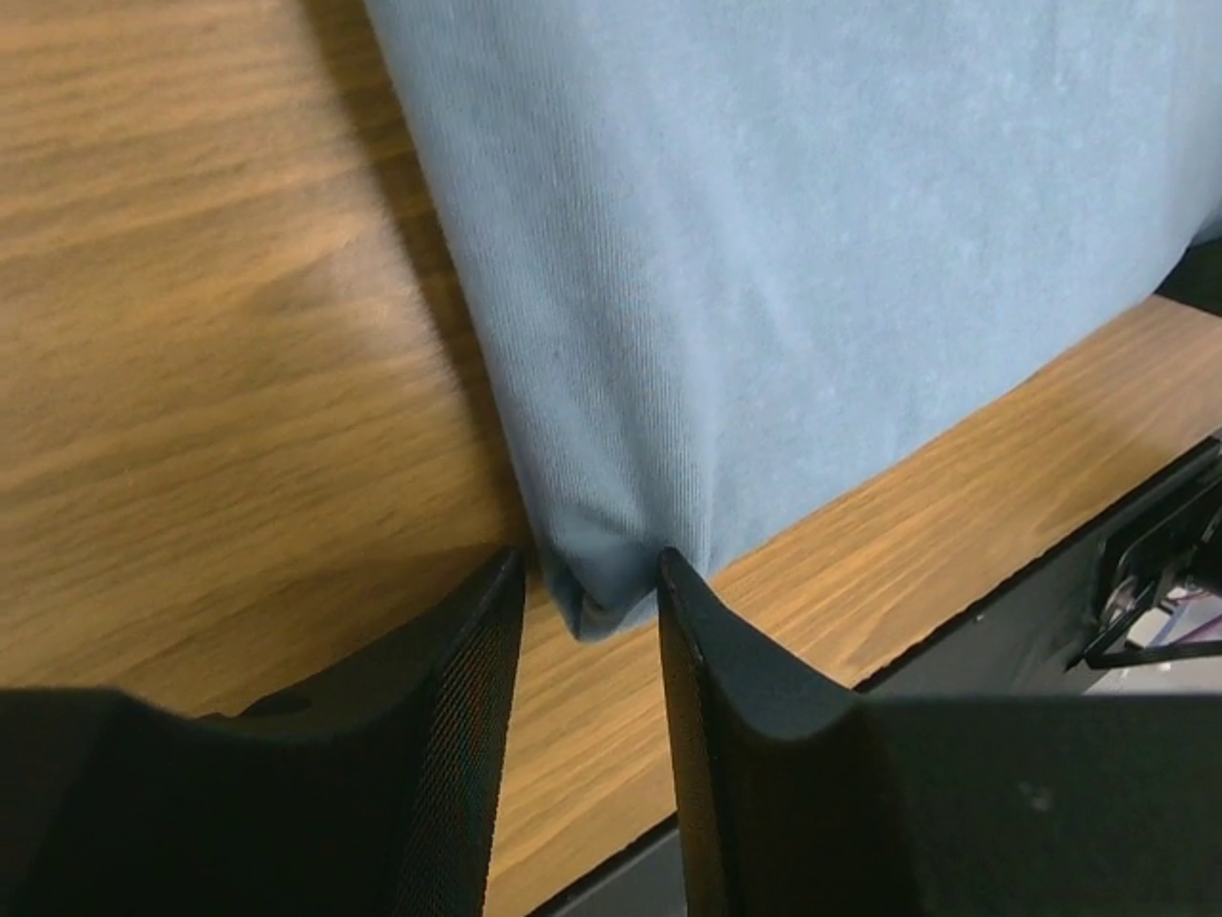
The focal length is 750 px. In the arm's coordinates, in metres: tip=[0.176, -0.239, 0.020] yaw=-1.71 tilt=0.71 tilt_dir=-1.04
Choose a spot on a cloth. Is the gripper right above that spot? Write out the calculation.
Cloth: pixel (766, 237)
Spot straight below the gripper: (584, 561)
Gap right in the picture ≈ 0.040 m
Gap up in the picture ≈ 0.059 m
Picture right, in the arm's axes = (cos(yaw), sin(yaw)) = (cos(-1.71), sin(-1.71)) = (-0.139, -0.990)
Picture up, in the arm's axes = (-sin(yaw), cos(yaw)) = (0.990, -0.139)
Move = gap right × picture right + gap up × picture up = 0.040 × (-0.139, -0.990) + 0.059 × (0.990, -0.139) = (0.053, -0.048) m
Target = tip + move = (0.176, -0.239) + (0.053, -0.048) = (0.229, -0.287) m
Distance to move = √(0.053² + (-0.048)²) = 0.072 m
Lined up (within 0.02 m)? 0.072 ≥ 0.02, so no
